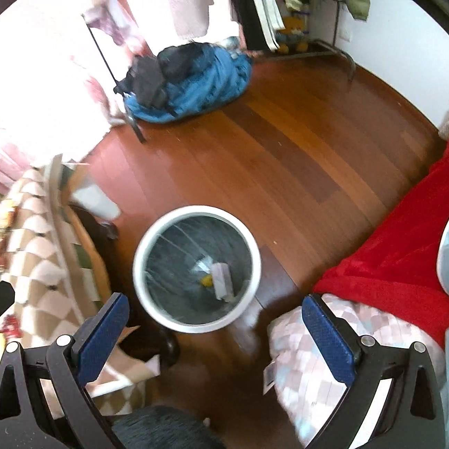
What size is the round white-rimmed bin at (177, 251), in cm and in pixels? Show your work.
True size ≈ 24.8 cm
Edges: (197, 205), (197, 333)
Size in pixels = 333 - 205 = 128 px
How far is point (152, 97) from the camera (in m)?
0.697
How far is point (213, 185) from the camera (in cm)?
75.6
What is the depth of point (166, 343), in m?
0.574
